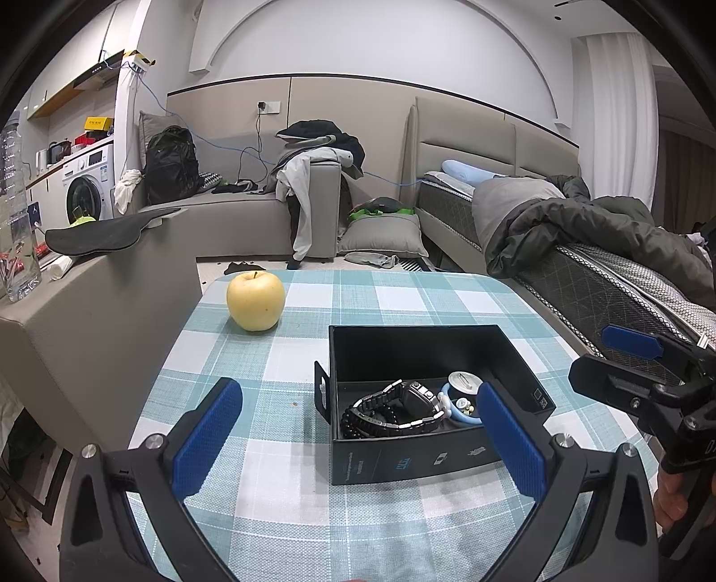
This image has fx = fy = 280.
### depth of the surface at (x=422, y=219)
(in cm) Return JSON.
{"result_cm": 166.3}

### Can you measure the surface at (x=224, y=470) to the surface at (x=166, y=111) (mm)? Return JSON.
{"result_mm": 2397}

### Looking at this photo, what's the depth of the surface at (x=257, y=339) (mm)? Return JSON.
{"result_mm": 328}

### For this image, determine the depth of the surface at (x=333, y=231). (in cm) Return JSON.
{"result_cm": 135.9}

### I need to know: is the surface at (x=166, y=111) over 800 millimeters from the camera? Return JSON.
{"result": true}

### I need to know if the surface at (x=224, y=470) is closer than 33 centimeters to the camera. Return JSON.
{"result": true}

